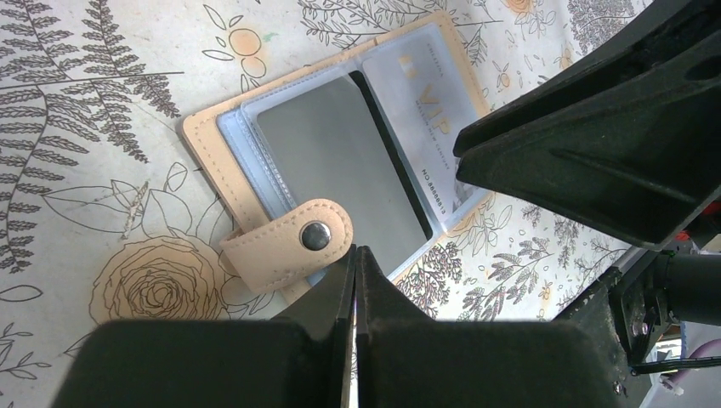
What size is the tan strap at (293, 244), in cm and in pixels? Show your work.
Real span ≈ 4.2 cm
Opposite edges: (235, 268), (350, 222)
Span in pixels = √((350 − 235)² + (268 − 222)²) = 124 px
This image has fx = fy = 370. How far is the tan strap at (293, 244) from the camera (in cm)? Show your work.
Depth = focal length × real span ÷ span in pixels = 370 × 4.2 ÷ 124 = 12.5 cm
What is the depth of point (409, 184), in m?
0.174
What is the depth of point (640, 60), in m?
0.136
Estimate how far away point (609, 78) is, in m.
0.140
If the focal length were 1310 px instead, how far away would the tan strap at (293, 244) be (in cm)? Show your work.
Depth = focal length × real span ÷ span in pixels = 1310 × 4.2 ÷ 124 = 44.4 cm
